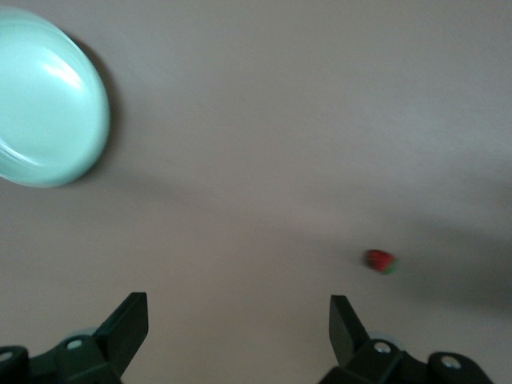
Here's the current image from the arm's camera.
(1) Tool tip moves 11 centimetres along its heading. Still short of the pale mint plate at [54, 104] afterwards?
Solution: yep
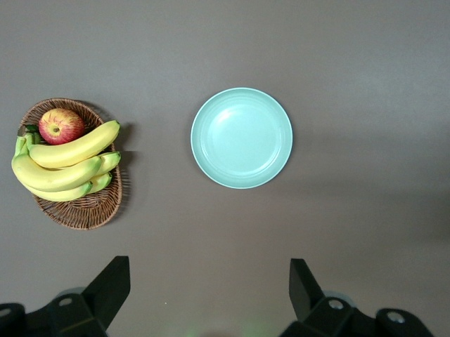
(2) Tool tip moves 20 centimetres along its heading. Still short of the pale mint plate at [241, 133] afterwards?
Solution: yep
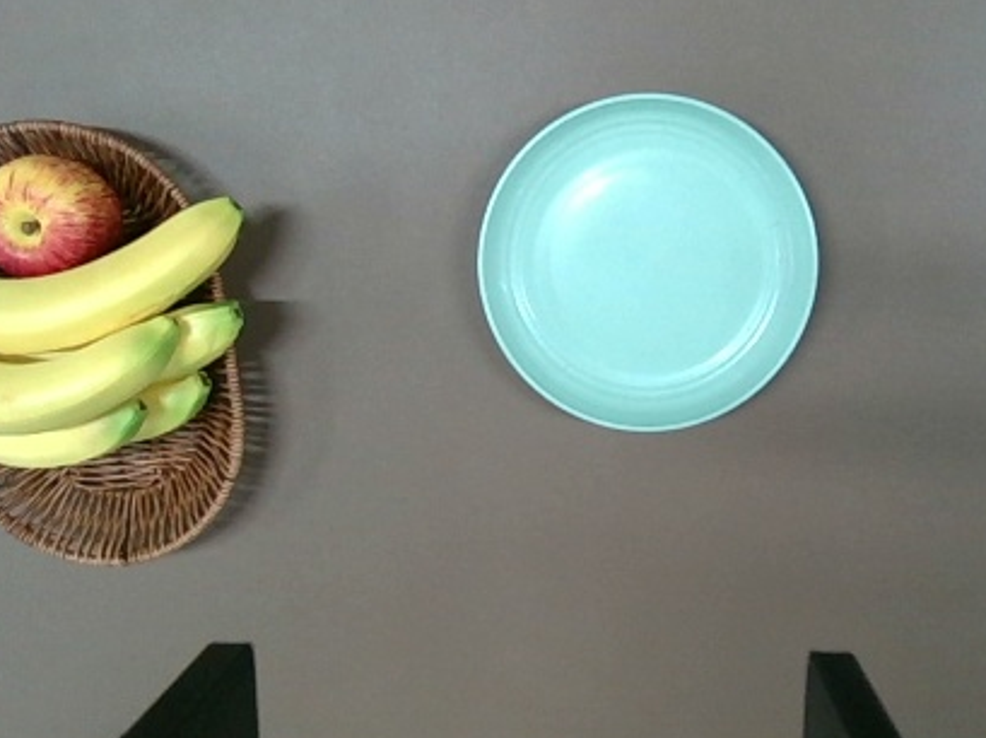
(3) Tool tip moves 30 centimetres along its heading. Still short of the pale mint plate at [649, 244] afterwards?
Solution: yep
